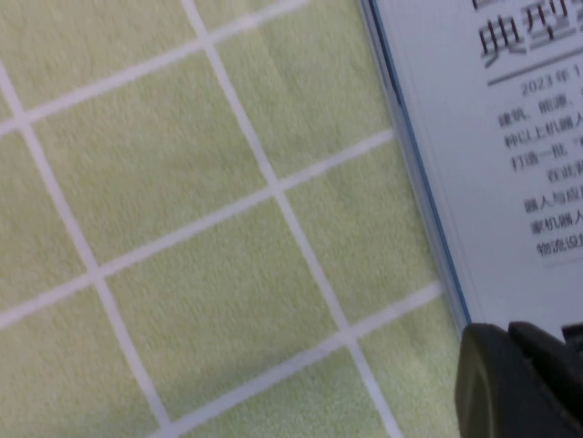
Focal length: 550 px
| the spot at pixel (190, 272) camera distance | 17.2 cm |
| sensor-to-spot at pixel (428, 303) distance | 18.0 cm |
| the spot at pixel (501, 362) depth | 9.3 cm |
| the spot at pixel (512, 121) / the spot at pixel (316, 366) distance | 10.8 cm |
| range to the spot at pixel (316, 366) | 17.2 cm |
| lens-to-spot at pixel (143, 261) distance | 17.0 cm |
| range to the spot at pixel (512, 121) | 19.3 cm |
